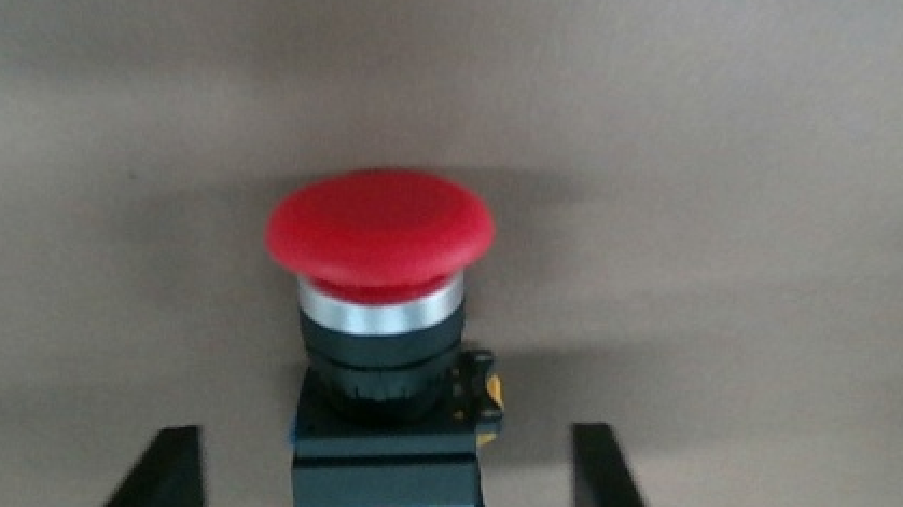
**Question:** I'm the arm. In my wrist camera, how far is the red-capped button at (384, 376) above or below where I'm pointing? (Use "skip" if it's out of view.)
**Answer:** Up 2.6 cm.

